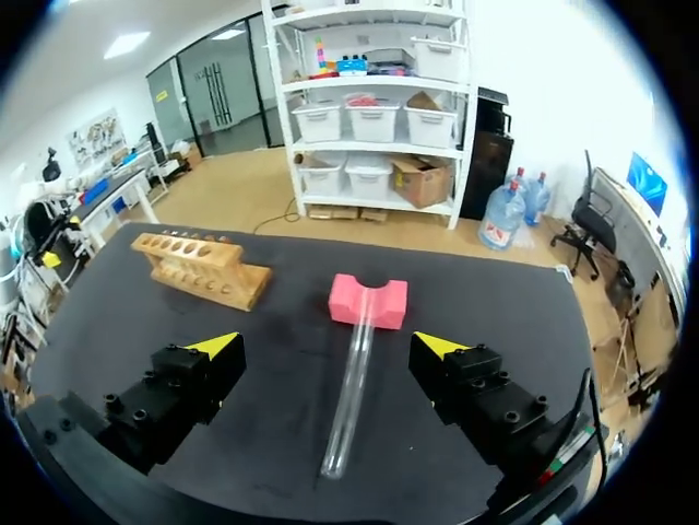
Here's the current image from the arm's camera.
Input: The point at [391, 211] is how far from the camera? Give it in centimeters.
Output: 172.2 centimeters.
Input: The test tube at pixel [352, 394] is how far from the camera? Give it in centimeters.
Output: 19.9 centimeters.
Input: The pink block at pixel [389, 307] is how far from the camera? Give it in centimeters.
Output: 22.7 centimeters.
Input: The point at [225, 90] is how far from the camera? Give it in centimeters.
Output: 267.3 centimeters.
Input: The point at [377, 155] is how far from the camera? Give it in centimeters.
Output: 153.2 centimeters.
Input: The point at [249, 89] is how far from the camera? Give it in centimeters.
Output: 264.3 centimeters.
